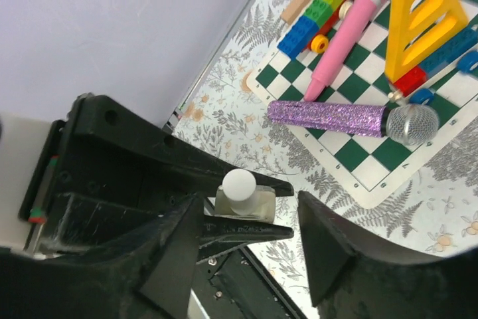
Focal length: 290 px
With x increasing to the right across the image, is the x-coordinate of the yellow triangle greater than that of the bottle at 245,199? -> Yes
Sweeping the yellow triangle farther from the bottle at 245,199: fingers go on which side of the yellow triangle, right or left, in the camera view? -> Left
Sweeping a vertical line from the image's left edge toward its right, would it reach the purple glitter microphone before the white cap at 239,181? -> No
With x increasing toward the image's left edge, which of the purple glitter microphone or the white cap at 239,181 has the larger x? -> The white cap
If the yellow triangle and the white cap at 239,181 were towed in a line straight toward the camera, would the white cap at 239,181 be in front? -> Yes
